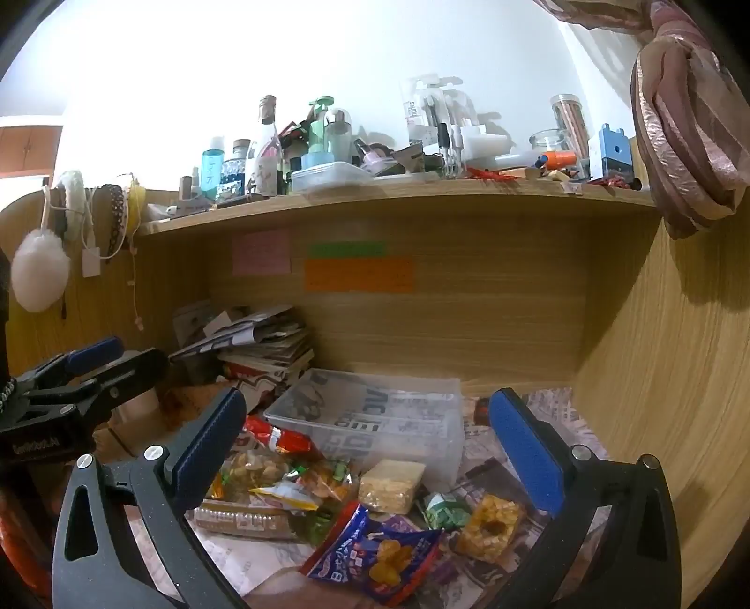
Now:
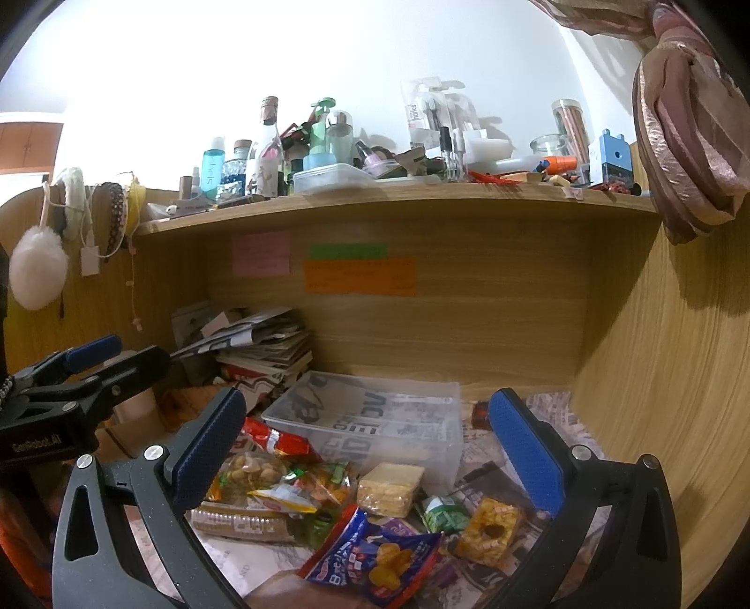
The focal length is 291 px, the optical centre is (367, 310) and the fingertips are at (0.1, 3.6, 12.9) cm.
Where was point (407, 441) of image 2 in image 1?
[408, 438]
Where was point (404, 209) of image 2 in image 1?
[402, 206]
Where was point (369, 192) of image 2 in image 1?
[367, 190]
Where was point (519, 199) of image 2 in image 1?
[517, 194]
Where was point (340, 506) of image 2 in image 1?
[341, 503]
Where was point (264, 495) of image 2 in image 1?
[266, 493]
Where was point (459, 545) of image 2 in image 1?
[459, 542]
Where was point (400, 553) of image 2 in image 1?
[401, 550]
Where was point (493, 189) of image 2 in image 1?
[491, 185]
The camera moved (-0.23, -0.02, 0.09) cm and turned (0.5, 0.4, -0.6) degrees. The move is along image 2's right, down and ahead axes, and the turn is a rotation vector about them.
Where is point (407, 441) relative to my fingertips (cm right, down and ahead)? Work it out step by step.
Same point in image 1: (408, 438)
Lens distortion: small
With the camera's turn undone = (408, 438) rotated by (-0.5, -0.4, 0.6) degrees = (405, 441)
Disparity in x = 405 - 407 = -2 px, too small to triangulate
Depth by eye ~ 29.8 cm
Right of the camera ~ 4.4 cm
Down from the camera ~ 14.6 cm
Offset = (right, down, depth) - fingertips = (4.4, 14.6, 29.8) - (0.1, 3.6, 12.9) = (4.3, 11.0, 16.9) cm
Is that point where the fingertips would close? no
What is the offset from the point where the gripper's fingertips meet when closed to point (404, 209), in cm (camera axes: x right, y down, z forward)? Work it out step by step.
Same point in image 1: (402, 206)
Lens distortion: small
With the camera's turn undone = (402, 206) rotated by (-0.5, -0.4, 0.6) degrees = (401, 209)
Disparity in x = 401 - 404 = -3 px, too small to triangulate
Depth by eye ~ 31.4 cm
Right of the camera ~ 4.2 cm
Down from the camera ~ -11.5 cm
Offset = (right, down, depth) - fingertips = (4.2, -11.5, 31.4) - (0.1, 3.6, 12.9) = (4.1, -15.1, 18.5) cm
Is that point where the fingertips would close? no
